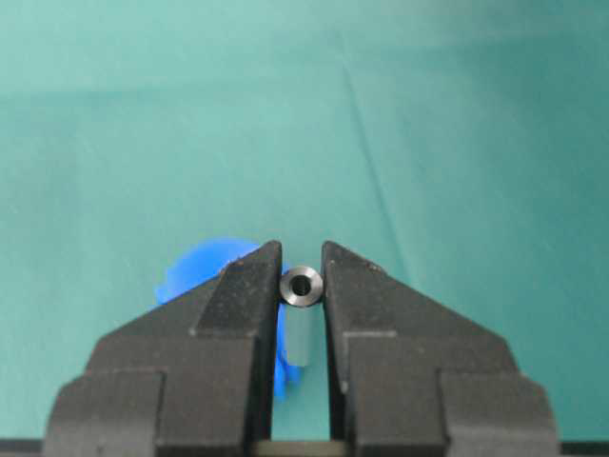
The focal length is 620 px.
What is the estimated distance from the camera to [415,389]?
0.081 metres

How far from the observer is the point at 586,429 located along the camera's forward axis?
260mm

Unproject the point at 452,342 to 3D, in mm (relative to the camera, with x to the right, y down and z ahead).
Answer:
(23, 16, 93)

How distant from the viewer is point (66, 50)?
0.370m

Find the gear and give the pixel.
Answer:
[205,262]

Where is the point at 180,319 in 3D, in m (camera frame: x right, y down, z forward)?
(-0.020, 0.013, 0.101)

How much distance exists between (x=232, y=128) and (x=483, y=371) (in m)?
0.277

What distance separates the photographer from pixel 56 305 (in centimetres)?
28.4

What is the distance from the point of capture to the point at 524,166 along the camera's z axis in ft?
1.093

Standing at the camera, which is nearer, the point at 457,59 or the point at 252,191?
the point at 252,191

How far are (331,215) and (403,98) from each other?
0.093 meters

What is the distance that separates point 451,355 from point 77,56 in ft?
1.125

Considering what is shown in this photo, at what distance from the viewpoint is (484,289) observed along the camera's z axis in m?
0.294

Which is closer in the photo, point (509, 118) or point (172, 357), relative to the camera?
point (172, 357)

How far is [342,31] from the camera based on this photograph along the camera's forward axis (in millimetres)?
385

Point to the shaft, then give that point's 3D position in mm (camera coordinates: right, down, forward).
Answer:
[303,287], at (1, 11, 139)

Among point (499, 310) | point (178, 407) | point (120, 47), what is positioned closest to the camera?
point (178, 407)

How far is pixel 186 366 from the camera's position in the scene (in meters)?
0.086

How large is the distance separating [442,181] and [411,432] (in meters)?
0.262
